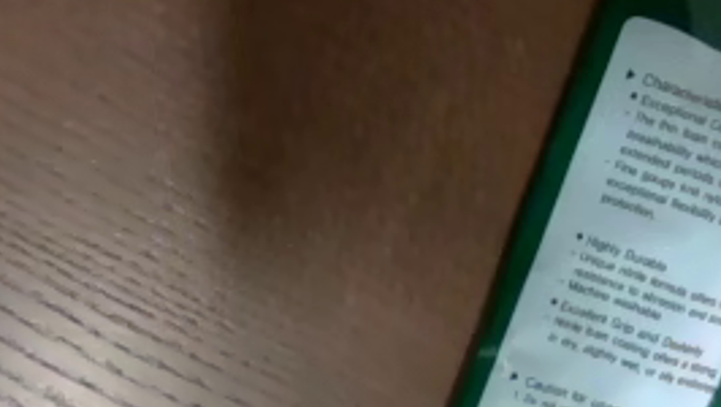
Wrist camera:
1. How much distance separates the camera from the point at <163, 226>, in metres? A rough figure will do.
0.19 m
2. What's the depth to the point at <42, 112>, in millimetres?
189 mm
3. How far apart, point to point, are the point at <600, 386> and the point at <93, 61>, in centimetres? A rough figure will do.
13 cm
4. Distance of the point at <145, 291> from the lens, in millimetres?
194 mm
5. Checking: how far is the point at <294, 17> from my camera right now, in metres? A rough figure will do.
0.19 m
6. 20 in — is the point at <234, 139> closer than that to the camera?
yes
